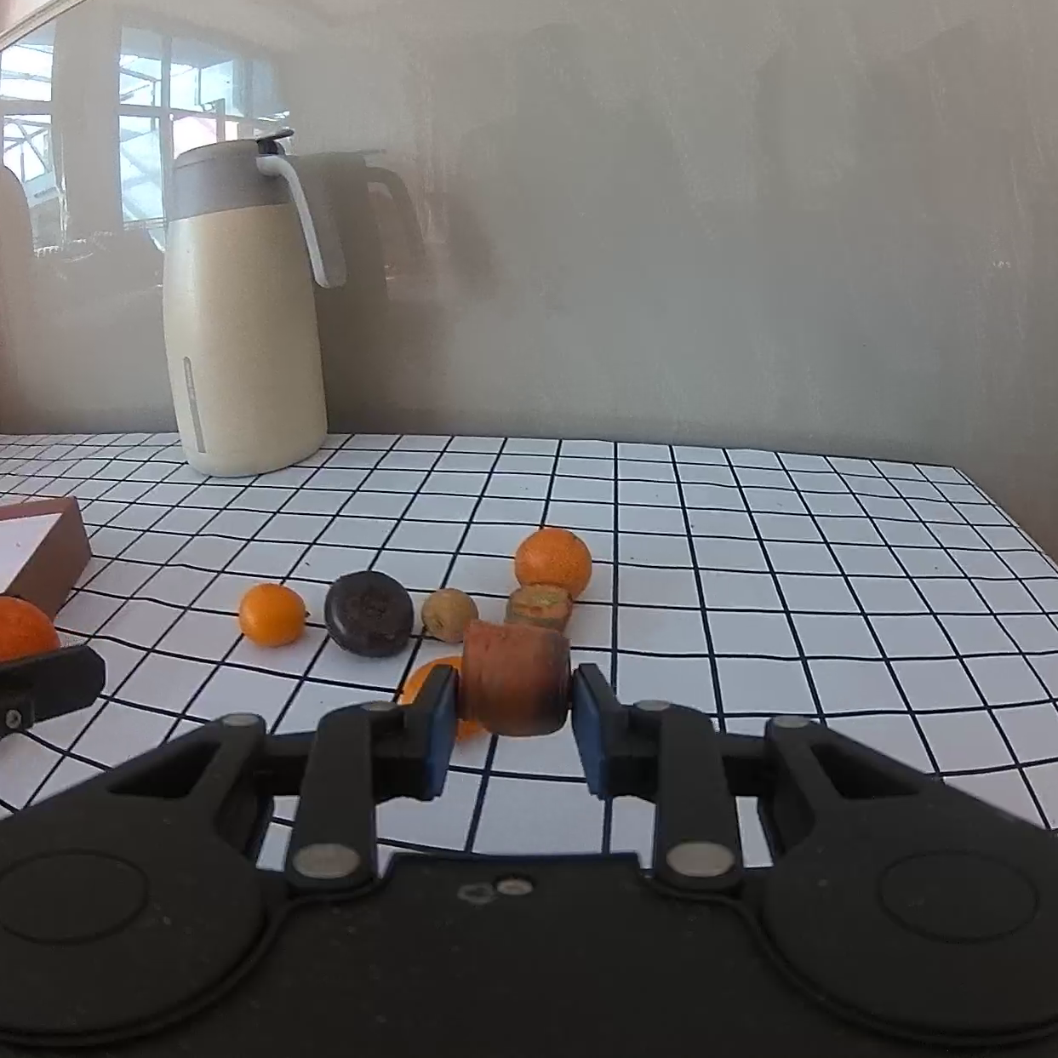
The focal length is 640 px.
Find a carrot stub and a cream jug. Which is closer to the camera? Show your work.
Carrot stub: pixel (517, 676), depth ≈ 13.5 cm
Cream jug: pixel (243, 318), depth ≈ 43.4 cm
Comparison: 13.5 < 43.4
Closer to the camera: carrot stub
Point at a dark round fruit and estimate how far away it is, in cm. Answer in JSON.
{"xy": [368, 614], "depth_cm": 28.8}
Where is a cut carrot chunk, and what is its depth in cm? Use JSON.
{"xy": [538, 608], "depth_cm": 29.2}
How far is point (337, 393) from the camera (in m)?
0.59
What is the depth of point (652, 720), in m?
0.10
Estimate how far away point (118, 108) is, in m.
0.47
